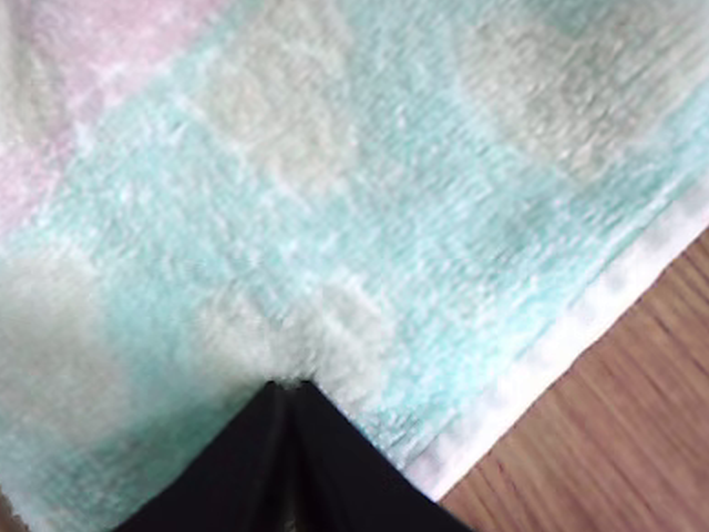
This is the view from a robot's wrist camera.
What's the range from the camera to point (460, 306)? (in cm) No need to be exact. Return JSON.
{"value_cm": 13}

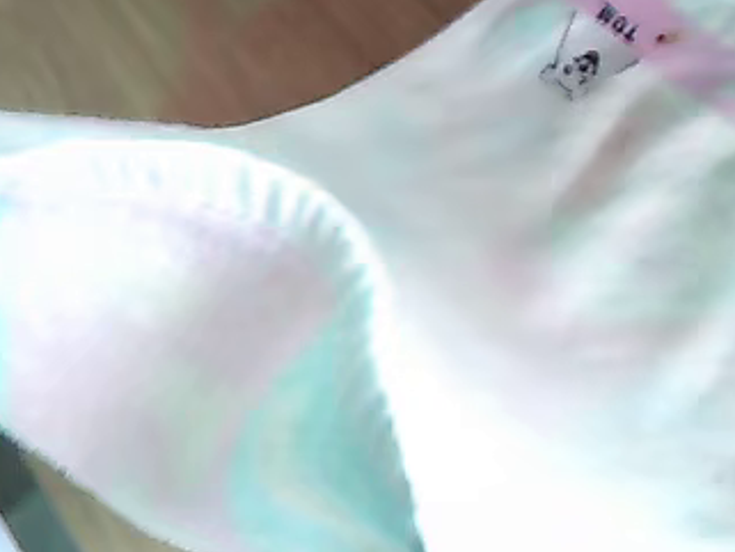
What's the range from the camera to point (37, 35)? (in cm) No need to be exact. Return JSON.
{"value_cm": 52}

